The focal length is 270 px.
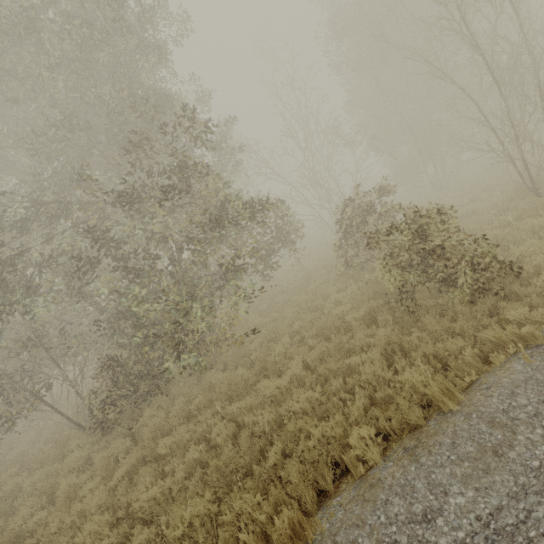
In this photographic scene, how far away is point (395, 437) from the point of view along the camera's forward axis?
399 centimetres

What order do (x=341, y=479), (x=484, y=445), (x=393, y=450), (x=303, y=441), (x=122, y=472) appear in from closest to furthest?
(x=484, y=445) < (x=393, y=450) < (x=341, y=479) < (x=303, y=441) < (x=122, y=472)

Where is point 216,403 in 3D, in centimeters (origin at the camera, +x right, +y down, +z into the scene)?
(-134, 316, 654)

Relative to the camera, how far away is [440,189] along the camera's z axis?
1609cm

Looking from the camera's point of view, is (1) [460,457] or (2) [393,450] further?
(2) [393,450]

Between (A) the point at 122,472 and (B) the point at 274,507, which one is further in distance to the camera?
(A) the point at 122,472

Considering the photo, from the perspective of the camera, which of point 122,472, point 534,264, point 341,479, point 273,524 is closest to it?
point 273,524

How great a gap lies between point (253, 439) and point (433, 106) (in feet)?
67.7

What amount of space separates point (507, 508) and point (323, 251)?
15284mm

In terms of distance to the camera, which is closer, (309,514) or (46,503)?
(309,514)

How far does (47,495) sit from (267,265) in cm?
915

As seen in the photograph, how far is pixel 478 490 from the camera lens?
2.62 metres

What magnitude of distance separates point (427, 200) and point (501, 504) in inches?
646

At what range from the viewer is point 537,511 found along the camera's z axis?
7.30ft

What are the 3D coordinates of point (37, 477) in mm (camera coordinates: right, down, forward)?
(-6440, 5645, 7480)

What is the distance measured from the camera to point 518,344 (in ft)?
11.9

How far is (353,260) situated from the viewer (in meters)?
10.5

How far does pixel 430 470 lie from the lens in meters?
2.97

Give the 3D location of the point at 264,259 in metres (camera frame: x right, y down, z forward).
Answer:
(-0.29, -0.50, 10.98)

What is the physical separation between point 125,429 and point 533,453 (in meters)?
8.93

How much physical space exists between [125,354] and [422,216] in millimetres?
9857

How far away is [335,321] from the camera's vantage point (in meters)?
7.73

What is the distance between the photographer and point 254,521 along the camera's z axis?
3.61 m
